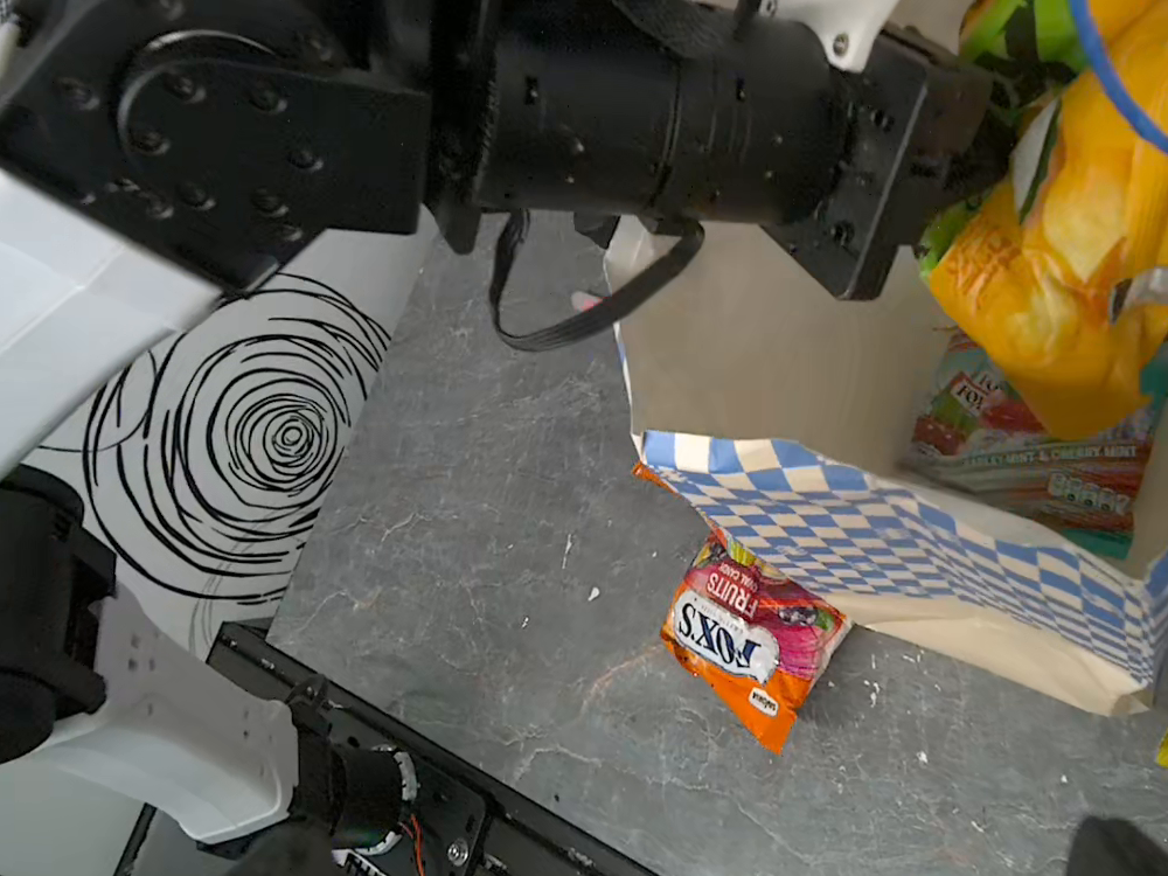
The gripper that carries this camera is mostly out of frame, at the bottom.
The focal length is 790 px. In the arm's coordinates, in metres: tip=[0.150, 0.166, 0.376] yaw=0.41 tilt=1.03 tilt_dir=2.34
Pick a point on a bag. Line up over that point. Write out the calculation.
Bag: pixel (813, 484)
Spot straight below the gripper: (1074, 836)
Error right in the image ≈ -0.022 m
Error up in the image ≈ 0.086 m
Image right, in the arm's axes = (cos(yaw), sin(yaw)) = (cos(0.41), sin(0.41)) = (0.917, 0.399)
Image up, in the arm's axes = (-sin(yaw), cos(yaw)) = (-0.399, 0.917)
Move = error right · image right + error up · image up = -0.022 · (0.917, 0.399) + 0.086 · (-0.399, 0.917) = (-0.054, 0.070) m
New position = tip + move = (0.150, 0.166) + (-0.054, 0.070) = (0.096, 0.236) m
Length of the move = √((-0.054)² + 0.070²) = 0.088 m
Lined up before the move (within 0.02 m)? 0.088 ≥ 0.02, so no
